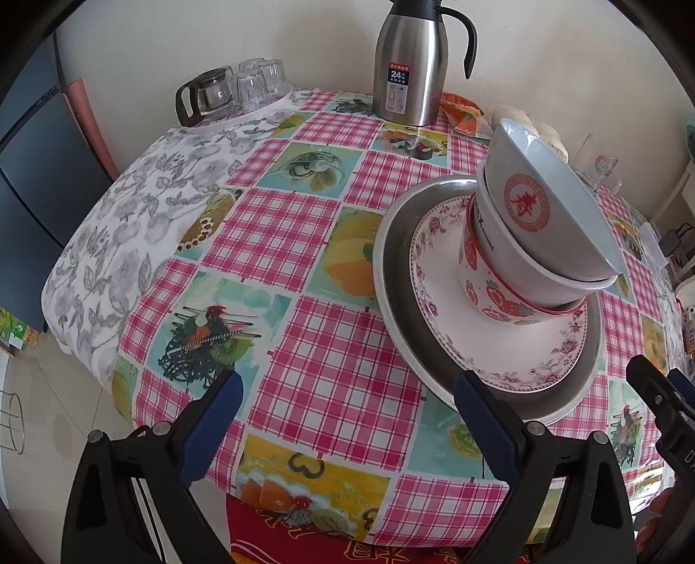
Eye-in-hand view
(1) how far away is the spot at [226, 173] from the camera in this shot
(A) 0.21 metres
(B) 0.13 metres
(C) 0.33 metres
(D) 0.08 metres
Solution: (C)
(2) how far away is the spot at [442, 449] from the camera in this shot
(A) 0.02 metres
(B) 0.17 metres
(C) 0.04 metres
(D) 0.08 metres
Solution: (B)
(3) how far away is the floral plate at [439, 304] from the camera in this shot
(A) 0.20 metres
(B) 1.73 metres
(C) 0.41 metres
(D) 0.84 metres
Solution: (A)
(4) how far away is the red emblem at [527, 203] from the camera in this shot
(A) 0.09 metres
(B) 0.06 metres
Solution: (A)
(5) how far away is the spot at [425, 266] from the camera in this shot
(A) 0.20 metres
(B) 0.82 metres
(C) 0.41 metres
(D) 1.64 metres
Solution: (A)
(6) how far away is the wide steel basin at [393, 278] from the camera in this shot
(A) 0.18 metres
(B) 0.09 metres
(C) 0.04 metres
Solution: (A)
